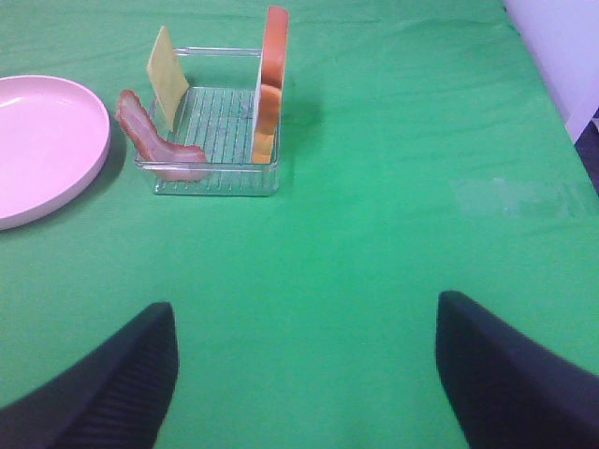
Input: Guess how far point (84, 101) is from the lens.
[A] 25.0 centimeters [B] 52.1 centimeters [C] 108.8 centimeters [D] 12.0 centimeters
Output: B
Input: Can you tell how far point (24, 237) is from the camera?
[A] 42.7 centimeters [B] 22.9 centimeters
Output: A
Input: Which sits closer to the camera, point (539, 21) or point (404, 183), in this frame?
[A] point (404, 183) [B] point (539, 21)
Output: A
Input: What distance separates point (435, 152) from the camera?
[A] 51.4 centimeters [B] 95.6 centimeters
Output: A
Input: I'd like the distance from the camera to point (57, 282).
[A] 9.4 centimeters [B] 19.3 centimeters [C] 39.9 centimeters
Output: C
